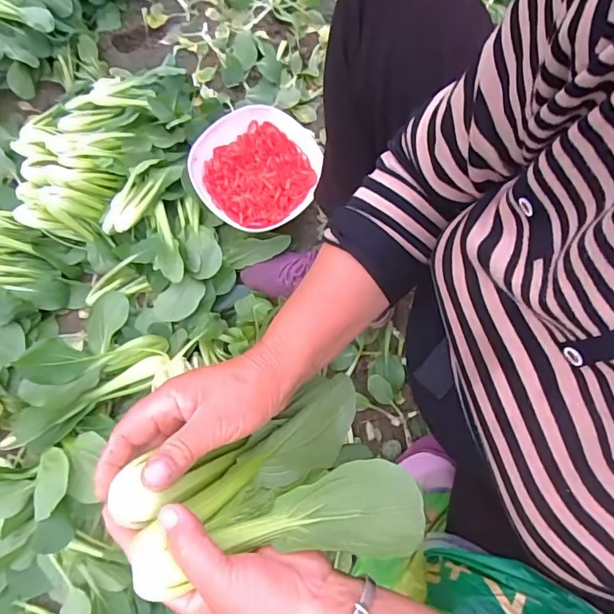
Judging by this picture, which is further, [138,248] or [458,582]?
[138,248]

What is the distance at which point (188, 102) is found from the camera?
0.878 meters

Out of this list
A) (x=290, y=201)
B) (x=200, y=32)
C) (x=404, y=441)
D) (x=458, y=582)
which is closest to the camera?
(x=458, y=582)

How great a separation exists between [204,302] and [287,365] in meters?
0.391

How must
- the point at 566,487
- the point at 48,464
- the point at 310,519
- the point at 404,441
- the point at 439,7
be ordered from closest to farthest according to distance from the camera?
the point at 566,487, the point at 310,519, the point at 439,7, the point at 48,464, the point at 404,441

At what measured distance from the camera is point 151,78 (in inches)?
32.63

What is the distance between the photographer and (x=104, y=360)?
646 millimetres

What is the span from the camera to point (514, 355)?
0.289 meters

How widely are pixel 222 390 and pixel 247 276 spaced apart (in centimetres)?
43.2

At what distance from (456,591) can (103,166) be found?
0.713 metres

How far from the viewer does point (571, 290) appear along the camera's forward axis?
0.746ft

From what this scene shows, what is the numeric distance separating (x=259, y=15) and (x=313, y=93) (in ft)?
0.698

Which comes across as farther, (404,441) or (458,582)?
(404,441)

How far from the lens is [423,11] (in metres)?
0.445

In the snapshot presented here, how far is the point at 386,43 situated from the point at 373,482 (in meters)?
0.397

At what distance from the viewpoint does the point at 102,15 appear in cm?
89.2

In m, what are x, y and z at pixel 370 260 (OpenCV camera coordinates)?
(0.050, -0.037, 0.378)

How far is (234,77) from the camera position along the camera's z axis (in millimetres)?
870

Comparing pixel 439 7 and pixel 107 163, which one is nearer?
pixel 439 7

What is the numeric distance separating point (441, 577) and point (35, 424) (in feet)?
1.623

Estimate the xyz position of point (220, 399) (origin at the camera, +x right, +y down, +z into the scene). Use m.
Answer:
(-0.059, 0.063, 0.327)

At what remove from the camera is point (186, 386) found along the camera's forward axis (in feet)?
1.104

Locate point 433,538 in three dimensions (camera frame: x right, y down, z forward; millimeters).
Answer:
(110, 201, 414)
